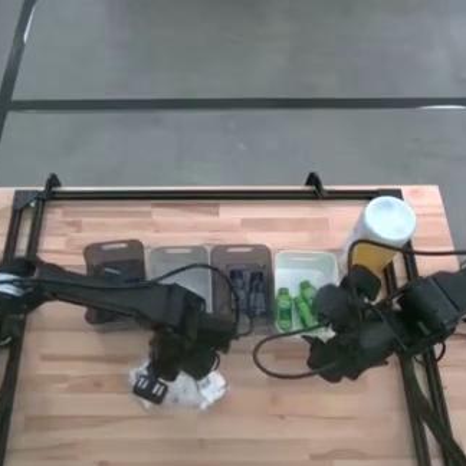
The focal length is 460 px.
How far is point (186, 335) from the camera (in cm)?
71.5
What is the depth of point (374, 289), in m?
0.738
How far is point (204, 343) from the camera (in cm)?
74.4
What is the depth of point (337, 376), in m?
0.699
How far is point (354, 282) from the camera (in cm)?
72.6
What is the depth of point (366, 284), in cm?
73.0
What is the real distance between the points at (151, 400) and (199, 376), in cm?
9.0
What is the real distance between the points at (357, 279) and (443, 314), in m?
0.183
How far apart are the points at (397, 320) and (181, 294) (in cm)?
30.2
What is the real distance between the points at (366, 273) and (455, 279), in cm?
16.0
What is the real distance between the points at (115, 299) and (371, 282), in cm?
40.5
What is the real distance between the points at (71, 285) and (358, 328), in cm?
40.5
